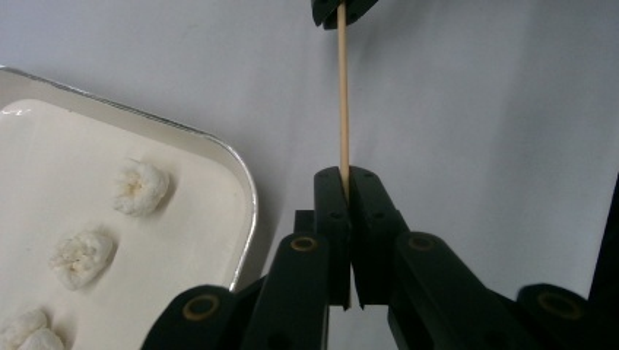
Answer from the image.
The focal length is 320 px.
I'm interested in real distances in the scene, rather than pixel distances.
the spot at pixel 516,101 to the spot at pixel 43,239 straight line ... 8 in.
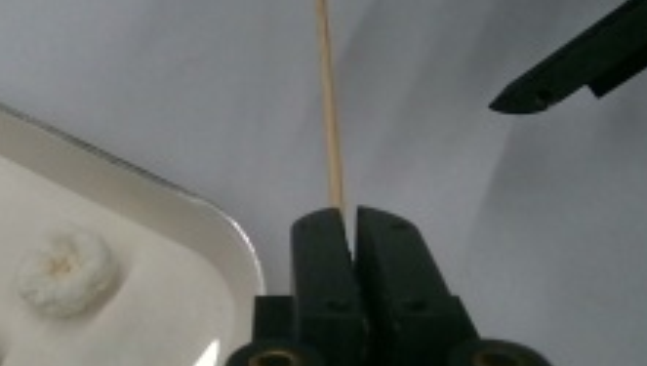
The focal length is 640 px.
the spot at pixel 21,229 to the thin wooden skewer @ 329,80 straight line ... 4 in.
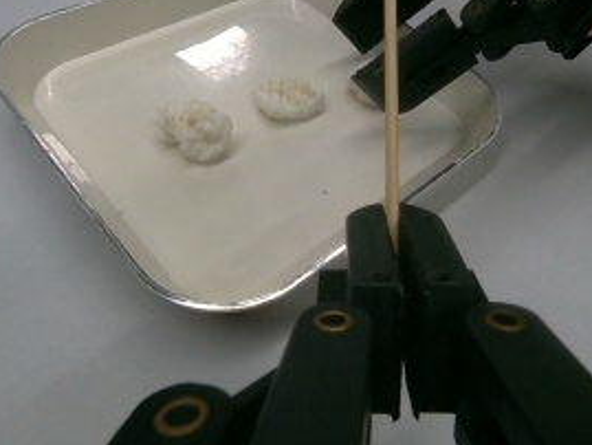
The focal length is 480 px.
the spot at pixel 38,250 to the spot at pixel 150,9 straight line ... 5 in.
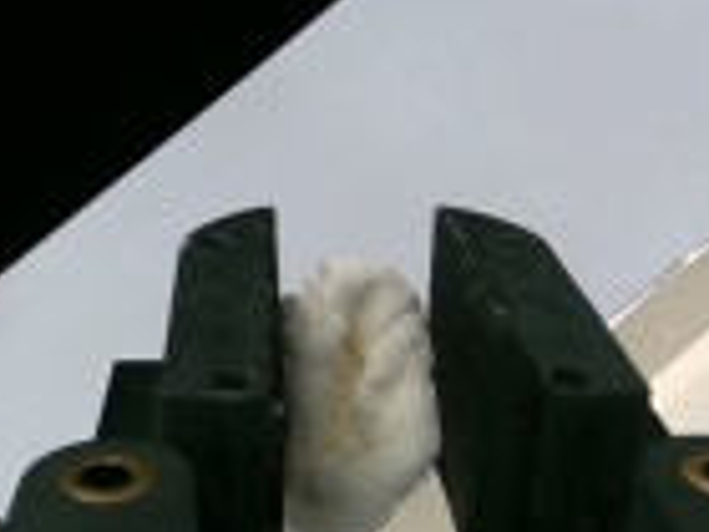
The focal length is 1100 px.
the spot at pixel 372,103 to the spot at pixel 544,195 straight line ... 5 in.
